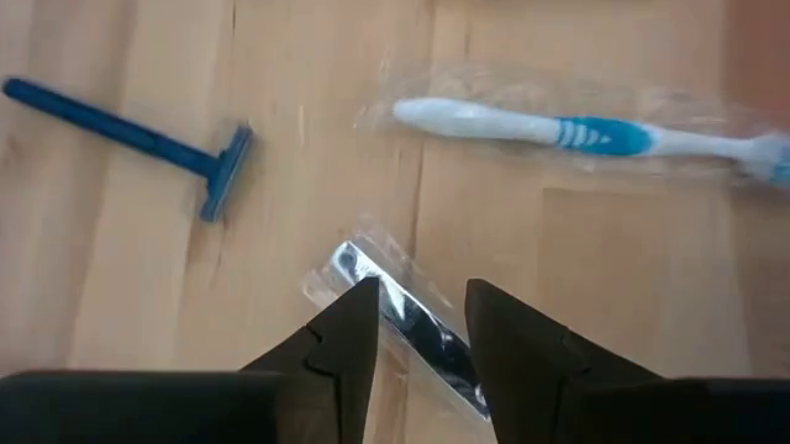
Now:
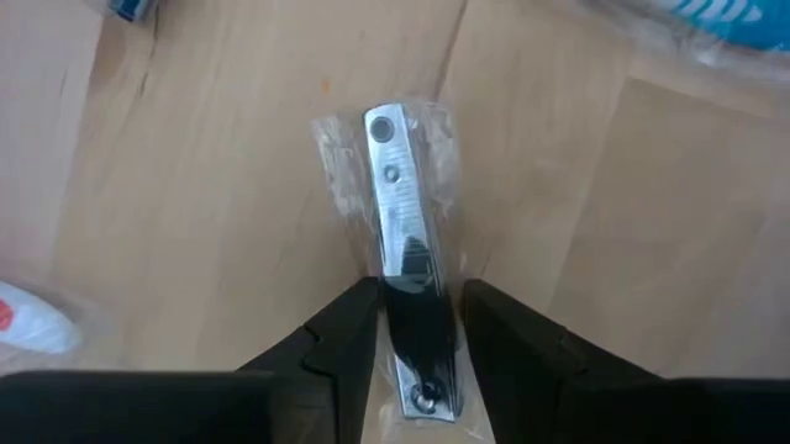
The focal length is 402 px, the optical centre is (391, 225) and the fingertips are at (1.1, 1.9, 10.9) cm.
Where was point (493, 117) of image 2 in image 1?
[456, 233]
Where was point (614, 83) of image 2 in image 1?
[534, 193]
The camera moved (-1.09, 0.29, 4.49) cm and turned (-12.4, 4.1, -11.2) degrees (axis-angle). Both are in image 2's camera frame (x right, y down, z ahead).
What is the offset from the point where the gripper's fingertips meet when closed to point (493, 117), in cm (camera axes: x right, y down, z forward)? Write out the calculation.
In image 1: (456, 233)
Lens distortion: small
Without the rotation = (456, 233) rotated by (12.4, -4.1, 11.2) degrees = (433, 156)
Disparity in x = 433 − 493 = -60 px
Pixels from centre = 433 − 391 = 42 px
Depth = (focal length × move right − pixels from centre × move ahead) ÷ disparity = (402 × (-1.09) − 42 × 4.49) ÷ (-60) = (-438.18 − 188.58) ÷ (-60) = -626.76 ÷ (-60) = 10.4 cm
Right of the camera = (x − centre x) × depth ÷ focal length = (493 − 391) × 10.4 ÷ 402 = 2.6 cm
Down from the camera = (y − centre y) × depth ÷ focal length = (117 − 225) × 10.4 ÷ 402 = -2.8 cm
From the fingertips = (right, down, depth) − fingertips = (2.6, -2.8, 10.4) − (1.1, 1.9, 10.9) = (1.5, -4.7, -0.5) cm
If I closed now, would that point be between the fingertips? no
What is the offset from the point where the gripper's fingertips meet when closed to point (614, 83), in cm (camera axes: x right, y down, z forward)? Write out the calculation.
In image 1: (534, 193)
Lens distortion: small
Without the rotation = (534, 193) rotated by (12.4, -4.1, 11.2) degrees = (519, 131)
Disparity in x = 519 − 614 = -95 px
Pixels from centre = 519 − 391 = 128 px
Depth = (focal length × move right − pixels from centre × move ahead) ÷ disparity = (402 × (-1.09) − 128 × 4.49) ÷ (-95) = (-438.18 − 574.72) ÷ (-95) = -1012.9 ÷ (-95) = 10.7 cm
Right of the camera = (x − centre x) × depth ÷ focal length = (614 − 391) × 10.7 ÷ 402 = 5.9 cm
Down from the camera = (y − centre y) × depth ÷ focal length = (83 − 225) × 10.7 ÷ 402 = -3.8 cm
From the fingertips = (right, down, depth) − fingertips = (5.9, -3.8, 10.7) − (1.1, 1.9, 10.9) = (4.8, -5.7, -0.2) cm
If I closed now, would that point be between the fingertips? no
